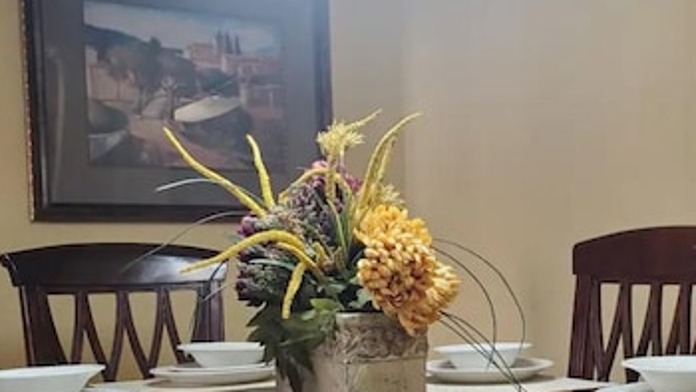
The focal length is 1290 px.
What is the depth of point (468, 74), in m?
3.463
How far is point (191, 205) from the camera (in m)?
3.201
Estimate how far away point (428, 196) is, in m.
3.636
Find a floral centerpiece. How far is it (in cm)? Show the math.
Position in the image: (331, 251)
Edge pixels: (168, 130), (420, 367)
Size in the image = sqrt((420 - 168)^2 + (367 - 130)^2) = 346 px
True size ≈ 41.3 cm
Depth = focal length * true size / size in the image = 1290 * 41.3 / 346 = 154.0 cm
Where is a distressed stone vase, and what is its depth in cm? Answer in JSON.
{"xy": [360, 381], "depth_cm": 149.8}
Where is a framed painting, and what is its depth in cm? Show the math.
Position in the image: (162, 76)
Edge pixels: (26, 80), (329, 72)
Size in the image = sqrt((329 - 26)^2 + (80 - 72)^2) = 303 px
True size ≈ 72.8 cm
Depth = focal length * true size / size in the image = 1290 * 72.8 / 303 = 309.9 cm
